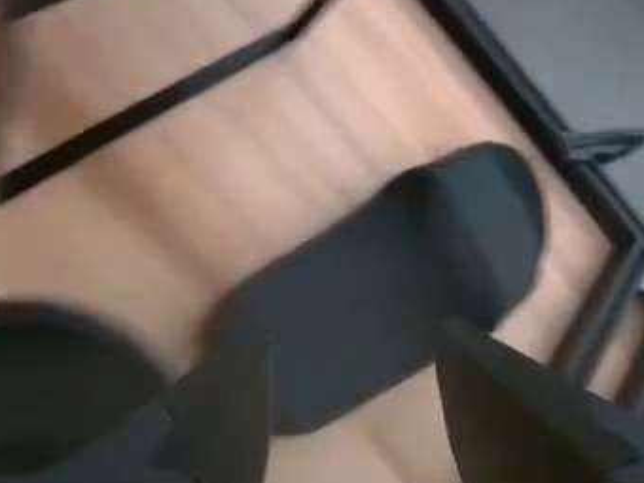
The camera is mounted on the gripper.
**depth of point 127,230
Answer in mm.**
281mm, roughly.

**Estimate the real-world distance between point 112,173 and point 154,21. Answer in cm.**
About 9.0cm, straight-line.

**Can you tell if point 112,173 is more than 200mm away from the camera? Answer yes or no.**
yes

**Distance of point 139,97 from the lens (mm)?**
About 303mm.

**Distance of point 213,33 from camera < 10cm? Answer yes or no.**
no

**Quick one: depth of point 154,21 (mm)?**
319mm from the camera.

